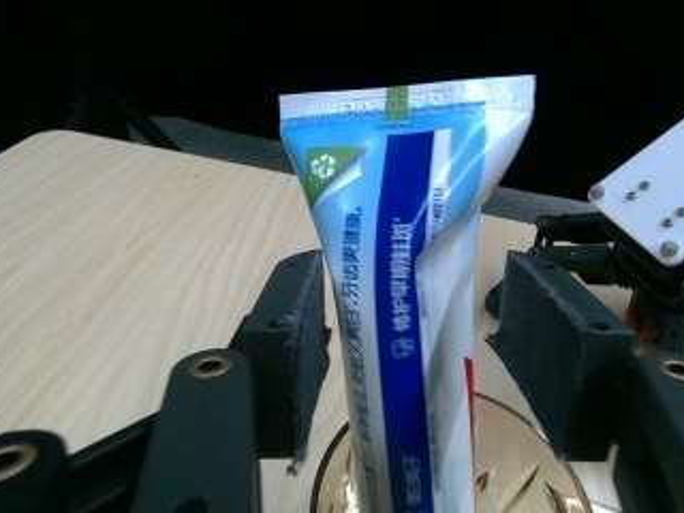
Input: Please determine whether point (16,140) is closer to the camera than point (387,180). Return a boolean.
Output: False
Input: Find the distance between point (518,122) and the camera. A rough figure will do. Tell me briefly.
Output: Roughly 9 cm from the viewpoint.
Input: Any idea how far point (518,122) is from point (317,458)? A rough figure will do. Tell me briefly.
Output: Estimated: 20 cm.
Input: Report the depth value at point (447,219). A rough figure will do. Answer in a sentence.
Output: The camera is 8 cm from point (447,219).
